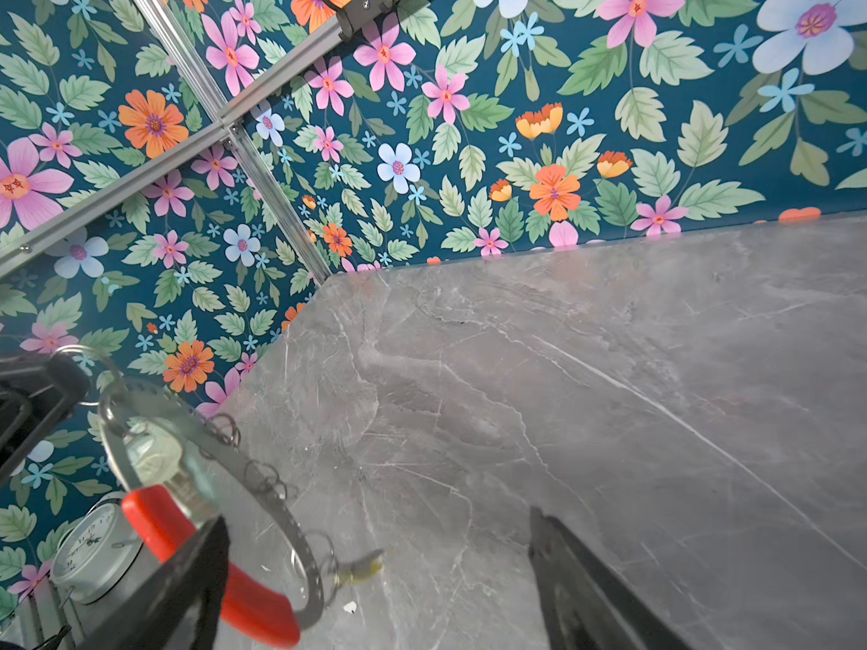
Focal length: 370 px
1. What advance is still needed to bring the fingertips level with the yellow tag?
Estimated 6.4 inches.
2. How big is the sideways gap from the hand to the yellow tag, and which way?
Best guess: 0.5 inches left.
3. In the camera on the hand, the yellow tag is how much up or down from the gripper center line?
11.0 inches down relative to the gripper axis.
